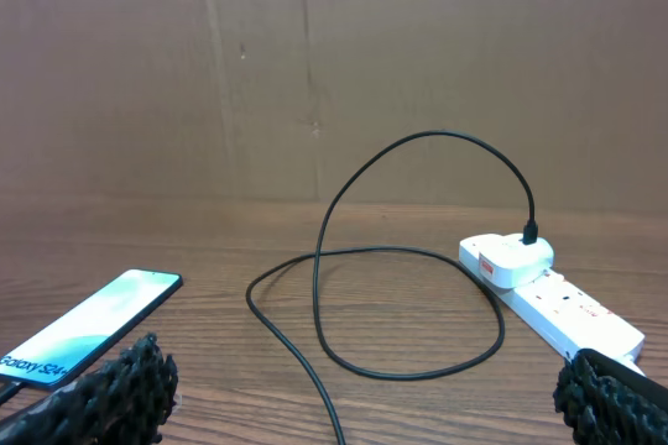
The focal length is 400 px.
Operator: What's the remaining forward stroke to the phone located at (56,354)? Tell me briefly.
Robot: About 191 millimeters along the axis.
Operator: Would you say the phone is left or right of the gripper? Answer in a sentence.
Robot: That's left.
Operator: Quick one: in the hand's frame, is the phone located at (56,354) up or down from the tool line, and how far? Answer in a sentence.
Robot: Move the gripper 176 millimeters down.
